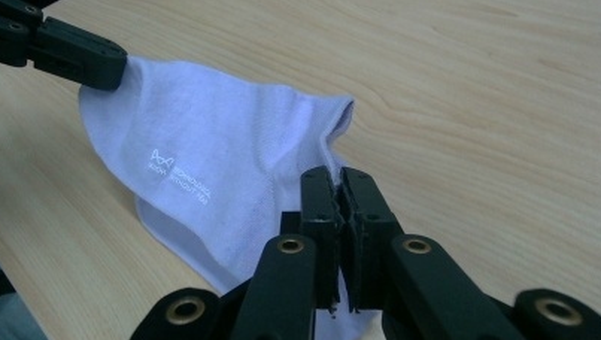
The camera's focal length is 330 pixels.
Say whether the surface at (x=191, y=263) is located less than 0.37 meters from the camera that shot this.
Yes
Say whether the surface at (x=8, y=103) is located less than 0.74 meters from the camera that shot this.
Yes
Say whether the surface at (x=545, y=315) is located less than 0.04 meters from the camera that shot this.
No
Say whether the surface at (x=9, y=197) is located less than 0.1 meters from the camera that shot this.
No
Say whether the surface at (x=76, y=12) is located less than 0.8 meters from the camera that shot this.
Yes
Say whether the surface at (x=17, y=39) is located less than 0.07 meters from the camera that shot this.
No
